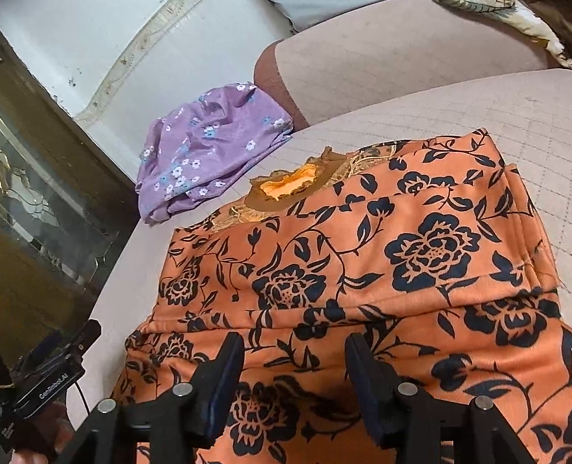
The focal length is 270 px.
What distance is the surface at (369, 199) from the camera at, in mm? 257
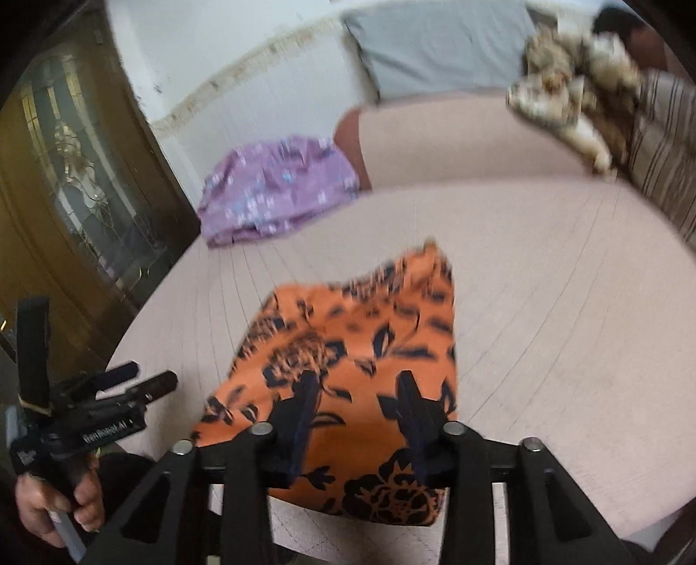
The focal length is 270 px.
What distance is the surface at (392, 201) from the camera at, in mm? 534
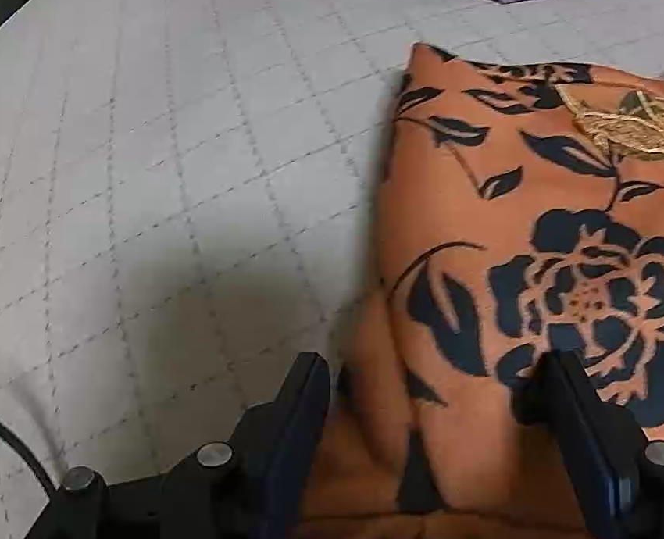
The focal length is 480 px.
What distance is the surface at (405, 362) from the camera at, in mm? 126
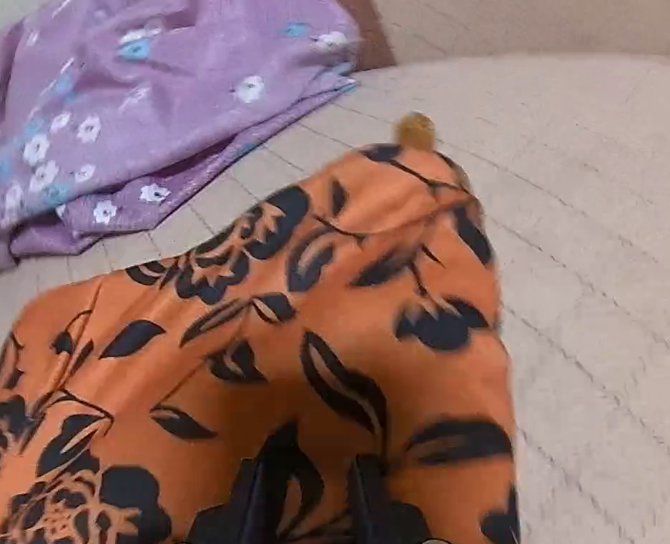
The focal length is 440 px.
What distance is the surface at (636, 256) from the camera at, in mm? 145
